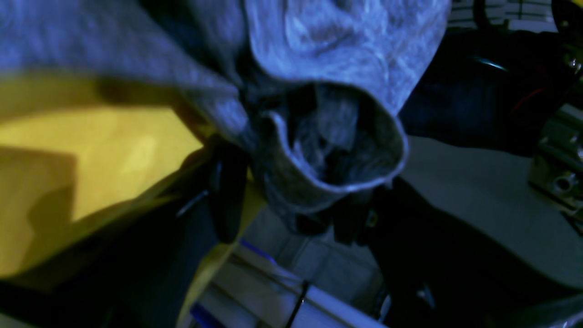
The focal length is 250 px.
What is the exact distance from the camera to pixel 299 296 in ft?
0.65

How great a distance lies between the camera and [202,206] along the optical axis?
0.08m

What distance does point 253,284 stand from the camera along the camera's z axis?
21.2 centimetres

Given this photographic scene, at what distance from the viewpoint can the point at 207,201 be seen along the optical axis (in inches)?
3.12

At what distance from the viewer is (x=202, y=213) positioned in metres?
0.08

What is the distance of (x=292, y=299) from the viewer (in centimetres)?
19.9

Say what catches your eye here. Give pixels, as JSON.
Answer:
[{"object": "T-shirt", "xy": [328, 151]}]

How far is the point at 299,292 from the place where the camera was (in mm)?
199
